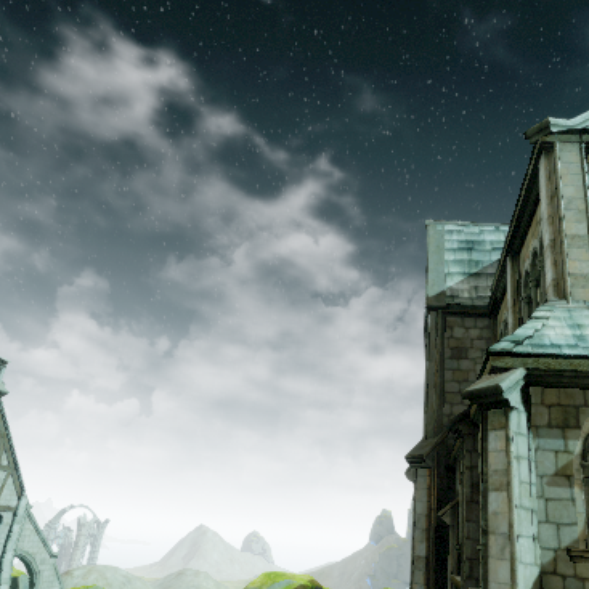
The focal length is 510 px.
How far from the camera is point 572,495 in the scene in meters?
6.65

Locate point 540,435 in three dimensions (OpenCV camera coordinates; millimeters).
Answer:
(3696, 2121, 7111)

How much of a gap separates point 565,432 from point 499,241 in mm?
15525

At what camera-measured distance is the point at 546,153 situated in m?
10.6

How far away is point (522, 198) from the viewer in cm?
1225

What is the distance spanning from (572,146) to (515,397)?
618 cm

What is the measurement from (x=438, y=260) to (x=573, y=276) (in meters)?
11.9

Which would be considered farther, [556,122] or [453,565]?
[453,565]

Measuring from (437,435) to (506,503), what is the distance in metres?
10.5

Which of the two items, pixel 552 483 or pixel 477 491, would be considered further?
pixel 477 491

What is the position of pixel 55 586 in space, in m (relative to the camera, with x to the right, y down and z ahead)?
(-17.00, 21.35, 38.19)

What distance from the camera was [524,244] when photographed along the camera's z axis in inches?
533

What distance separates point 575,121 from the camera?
36.9 ft

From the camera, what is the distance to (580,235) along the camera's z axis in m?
9.42

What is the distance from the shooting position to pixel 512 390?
23.3 feet

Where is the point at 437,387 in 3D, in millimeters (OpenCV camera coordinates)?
(5151, 3342, 17491)

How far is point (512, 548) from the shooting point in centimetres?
622

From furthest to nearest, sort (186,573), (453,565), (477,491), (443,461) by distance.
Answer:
1. (186,573)
2. (443,461)
3. (453,565)
4. (477,491)

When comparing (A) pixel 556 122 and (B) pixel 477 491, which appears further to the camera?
(A) pixel 556 122

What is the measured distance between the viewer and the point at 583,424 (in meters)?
7.04

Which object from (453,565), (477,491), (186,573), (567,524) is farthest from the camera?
(186,573)

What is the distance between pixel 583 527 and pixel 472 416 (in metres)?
3.82

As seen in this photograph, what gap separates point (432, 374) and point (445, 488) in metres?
3.97
